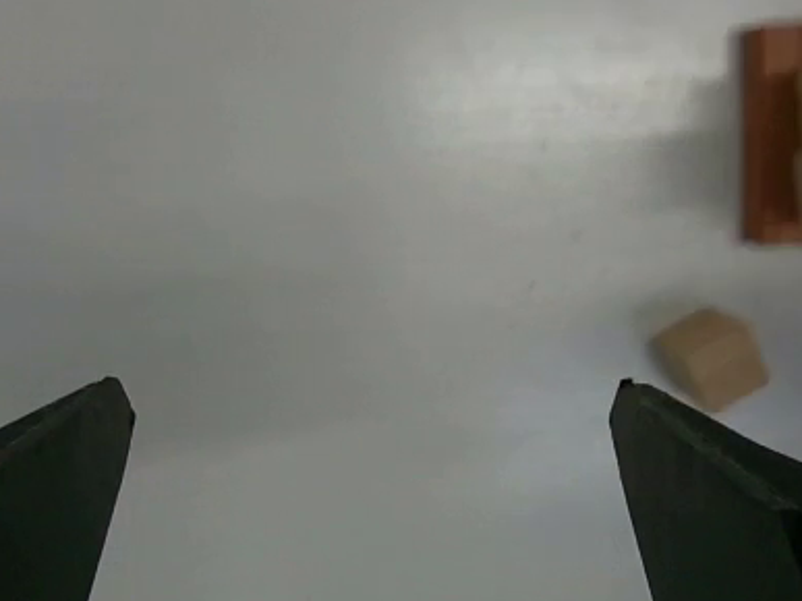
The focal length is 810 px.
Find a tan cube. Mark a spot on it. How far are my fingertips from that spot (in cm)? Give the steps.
Where the fingertips would meet: pixel (366, 398), depth ≈ 14.9 cm
Tan cube: pixel (711, 357), depth ≈ 33.2 cm
Ahead = object depth - fingertip depth = 33.2 - 14.9 = 18.3 cm
Right of the fingertips ≈ 13.3 cm
Down from the fingertips ≈ 0.6 cm
Distance = sqrt(ahead^2 + right^2 + down^2) = sqrt(18.3^2 + 13.3^2 + 0.6^2) = 22.6 cm
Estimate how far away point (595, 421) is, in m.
0.362
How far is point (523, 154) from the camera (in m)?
0.336
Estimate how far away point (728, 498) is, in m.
0.097
